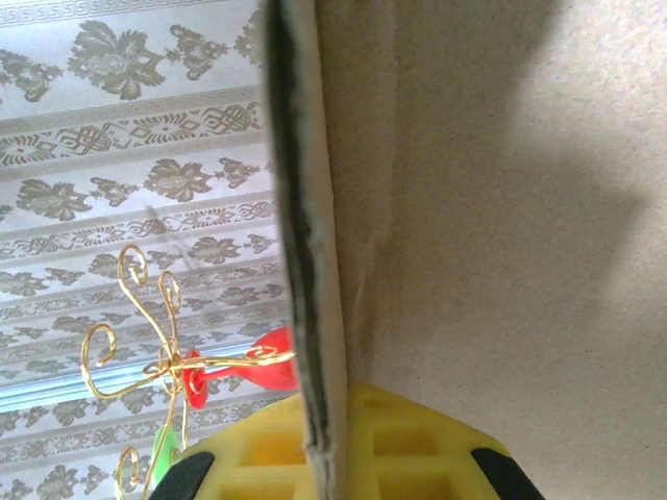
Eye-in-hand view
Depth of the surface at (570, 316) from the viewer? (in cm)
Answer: about 12.1 centimetres
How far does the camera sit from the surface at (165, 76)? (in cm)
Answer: about 34.5 centimetres
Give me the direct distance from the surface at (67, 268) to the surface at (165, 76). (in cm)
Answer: about 33.6 centimetres
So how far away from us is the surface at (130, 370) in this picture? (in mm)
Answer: about 823 millimetres
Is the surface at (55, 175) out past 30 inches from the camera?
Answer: no
